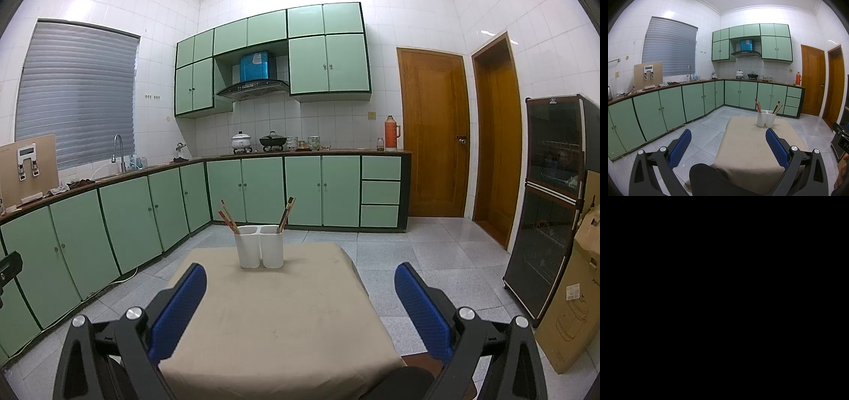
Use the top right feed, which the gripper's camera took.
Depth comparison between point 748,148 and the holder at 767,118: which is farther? Looks like the holder at 767,118.
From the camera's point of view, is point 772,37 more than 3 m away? No.
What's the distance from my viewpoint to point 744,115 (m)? Estimated at 2.14 m.
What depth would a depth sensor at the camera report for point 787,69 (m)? It's 2.09 m away.
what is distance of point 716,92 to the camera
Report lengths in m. Estimated at 2.32 m.
